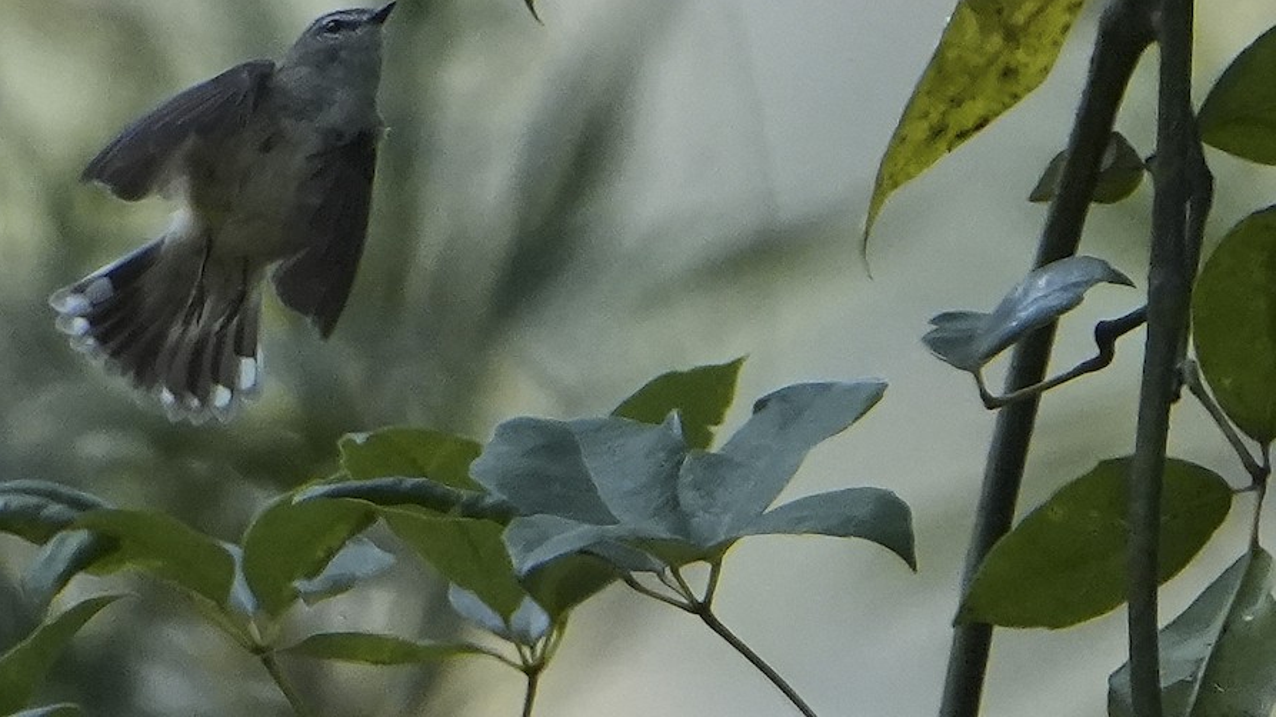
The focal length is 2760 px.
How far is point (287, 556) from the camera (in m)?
0.739
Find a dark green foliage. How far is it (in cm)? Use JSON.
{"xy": [1088, 547], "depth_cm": 69.0}
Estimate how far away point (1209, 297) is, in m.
0.702
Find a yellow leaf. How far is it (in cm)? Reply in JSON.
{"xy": [986, 60], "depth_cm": 77.5}
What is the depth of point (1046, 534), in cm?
68.6
